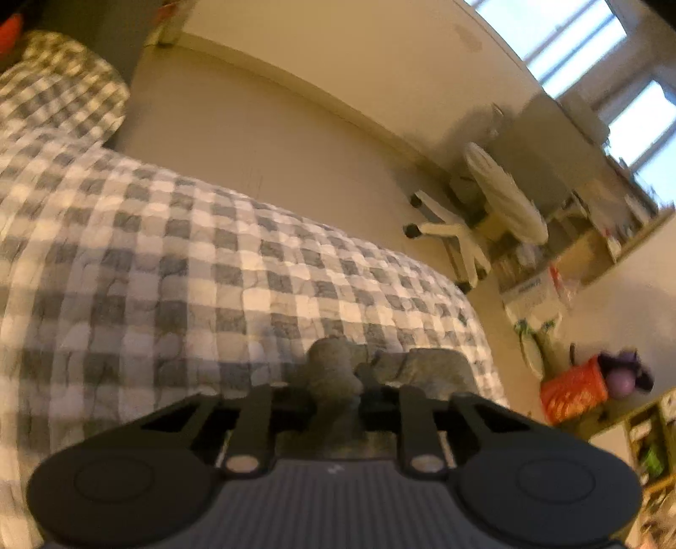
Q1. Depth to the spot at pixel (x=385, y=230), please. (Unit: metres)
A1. 1.07m.

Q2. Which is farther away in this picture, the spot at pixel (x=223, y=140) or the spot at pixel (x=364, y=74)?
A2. The spot at pixel (x=364, y=74).

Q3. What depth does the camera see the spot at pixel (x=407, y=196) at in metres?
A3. 1.38m.

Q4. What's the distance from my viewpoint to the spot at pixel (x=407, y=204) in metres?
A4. 1.32m.

